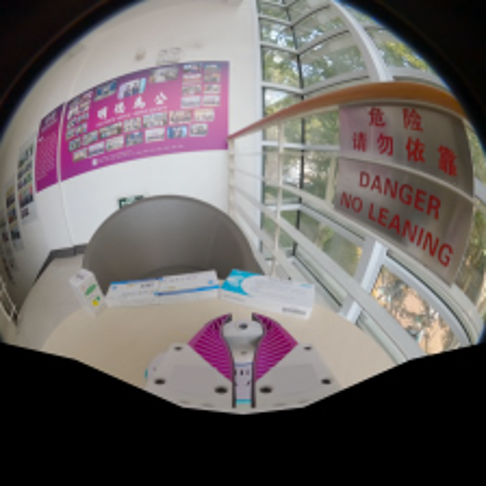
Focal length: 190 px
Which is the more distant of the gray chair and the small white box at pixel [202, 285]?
the gray chair

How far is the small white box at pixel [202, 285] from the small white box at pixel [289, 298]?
15.4 centimetres

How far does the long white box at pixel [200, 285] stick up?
1.8 centimetres

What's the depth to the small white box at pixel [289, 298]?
29.5 centimetres

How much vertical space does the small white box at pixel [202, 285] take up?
1.8 centimetres

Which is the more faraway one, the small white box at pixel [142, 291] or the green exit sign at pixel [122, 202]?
the green exit sign

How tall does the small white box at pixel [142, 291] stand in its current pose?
1.8 centimetres

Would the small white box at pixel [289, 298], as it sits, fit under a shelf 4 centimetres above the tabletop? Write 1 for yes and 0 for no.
1

